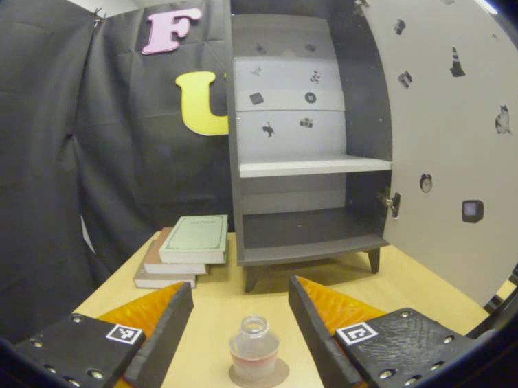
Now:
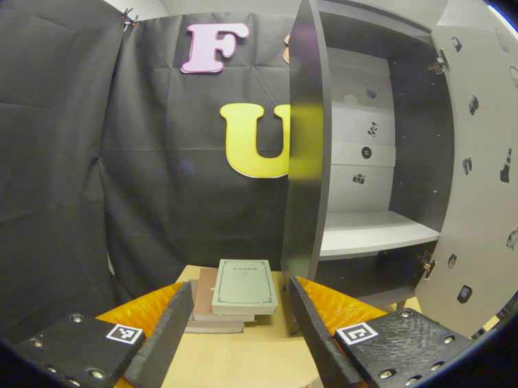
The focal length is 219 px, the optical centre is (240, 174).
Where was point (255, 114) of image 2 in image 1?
[208, 80]
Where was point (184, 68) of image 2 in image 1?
[144, 50]
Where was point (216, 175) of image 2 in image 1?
[174, 137]
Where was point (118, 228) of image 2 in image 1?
[91, 197]
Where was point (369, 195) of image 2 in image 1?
[320, 138]
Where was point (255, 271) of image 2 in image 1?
[211, 224]
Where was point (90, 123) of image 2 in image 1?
[65, 104]
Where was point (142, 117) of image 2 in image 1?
[109, 95]
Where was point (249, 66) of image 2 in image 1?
[202, 41]
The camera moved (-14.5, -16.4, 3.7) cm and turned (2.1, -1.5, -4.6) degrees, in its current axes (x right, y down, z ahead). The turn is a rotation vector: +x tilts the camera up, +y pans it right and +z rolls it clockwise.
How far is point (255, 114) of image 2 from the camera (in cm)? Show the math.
In image 1: (208, 80)
Lens distortion: too large to triangulate
Depth by eye ≈ 82.1 cm
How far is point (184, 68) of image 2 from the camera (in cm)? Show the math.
In image 1: (144, 50)
Lens distortion: too large to triangulate
Depth by eye ≈ 84.7 cm
